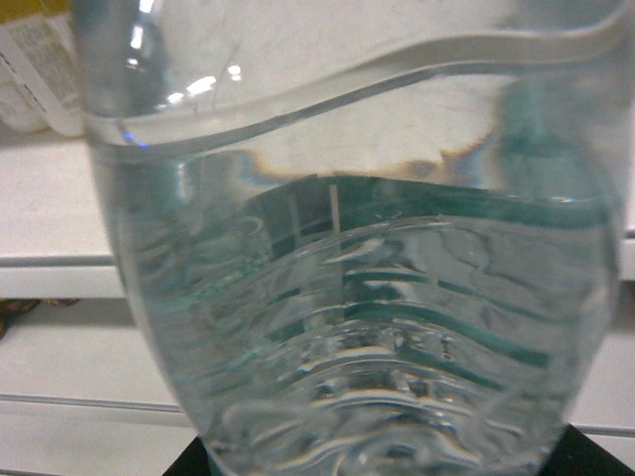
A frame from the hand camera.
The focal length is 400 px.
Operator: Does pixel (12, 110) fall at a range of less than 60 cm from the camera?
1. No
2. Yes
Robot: 2
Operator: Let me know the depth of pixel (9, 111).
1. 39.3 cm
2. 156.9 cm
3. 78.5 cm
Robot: 1
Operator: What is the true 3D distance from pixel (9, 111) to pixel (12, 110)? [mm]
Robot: 10 mm.
